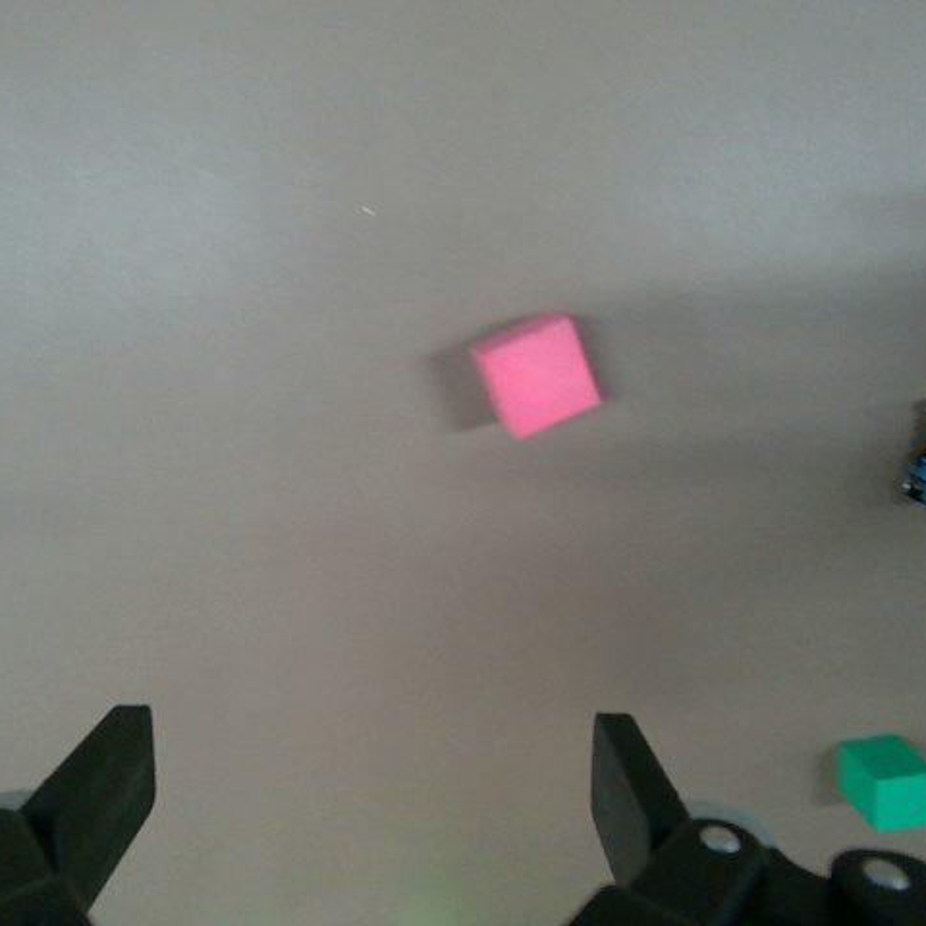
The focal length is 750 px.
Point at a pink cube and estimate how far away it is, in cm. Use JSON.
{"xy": [533, 365], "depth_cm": 47.0}
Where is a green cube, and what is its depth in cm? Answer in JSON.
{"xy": [888, 782], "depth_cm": 58.1}
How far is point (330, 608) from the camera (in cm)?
57.3
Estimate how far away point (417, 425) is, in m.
0.537
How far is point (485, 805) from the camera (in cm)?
62.8
